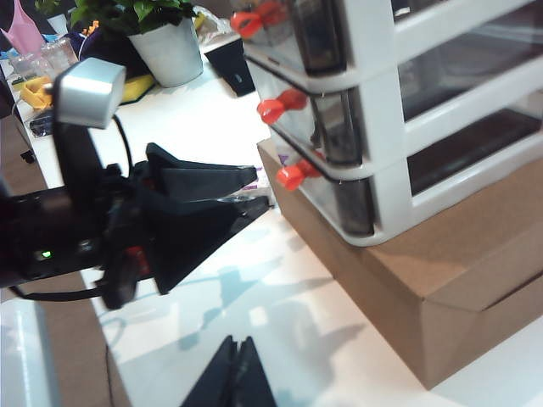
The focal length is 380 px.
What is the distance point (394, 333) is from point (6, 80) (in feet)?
6.690

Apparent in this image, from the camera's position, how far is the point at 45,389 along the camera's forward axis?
337mm

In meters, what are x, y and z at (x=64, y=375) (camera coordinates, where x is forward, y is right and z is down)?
(1.476, -0.807, 0.661)

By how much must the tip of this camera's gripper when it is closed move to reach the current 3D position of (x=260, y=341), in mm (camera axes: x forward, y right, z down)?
(212, -4, 74)

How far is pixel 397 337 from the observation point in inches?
9.87

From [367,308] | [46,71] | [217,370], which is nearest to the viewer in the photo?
[217,370]

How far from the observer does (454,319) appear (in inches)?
8.48

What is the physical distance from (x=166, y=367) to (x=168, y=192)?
0.475 ft

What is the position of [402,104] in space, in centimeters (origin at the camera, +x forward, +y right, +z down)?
(19.8, 6.4, -5.0)

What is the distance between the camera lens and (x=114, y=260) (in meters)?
0.205

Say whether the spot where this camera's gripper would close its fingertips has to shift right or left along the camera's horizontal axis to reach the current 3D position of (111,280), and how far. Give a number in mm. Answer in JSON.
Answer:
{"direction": "left", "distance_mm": 77}

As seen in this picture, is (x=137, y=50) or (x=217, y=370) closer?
(x=217, y=370)

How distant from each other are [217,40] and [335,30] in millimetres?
1113

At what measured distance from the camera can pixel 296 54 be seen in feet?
0.616

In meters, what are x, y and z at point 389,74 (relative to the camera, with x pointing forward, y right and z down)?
(0.178, 0.052, -0.059)

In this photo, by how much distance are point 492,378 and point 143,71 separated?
1.012 metres

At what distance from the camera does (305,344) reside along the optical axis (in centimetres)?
29.4

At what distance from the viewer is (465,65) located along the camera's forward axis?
20.1 centimetres

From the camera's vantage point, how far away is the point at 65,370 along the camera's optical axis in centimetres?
148.9

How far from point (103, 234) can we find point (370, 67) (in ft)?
0.559

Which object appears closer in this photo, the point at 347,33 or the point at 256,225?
the point at 347,33

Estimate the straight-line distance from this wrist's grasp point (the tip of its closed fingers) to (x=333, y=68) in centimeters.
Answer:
13.0

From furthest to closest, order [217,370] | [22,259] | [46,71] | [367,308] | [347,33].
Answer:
[46,71], [367,308], [22,259], [347,33], [217,370]

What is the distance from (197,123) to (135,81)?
366 millimetres

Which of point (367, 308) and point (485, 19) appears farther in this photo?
point (367, 308)

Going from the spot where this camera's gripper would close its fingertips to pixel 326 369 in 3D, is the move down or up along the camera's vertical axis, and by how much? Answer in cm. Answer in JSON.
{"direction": "down", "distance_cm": 8.1}

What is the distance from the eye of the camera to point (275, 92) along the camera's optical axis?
247 millimetres
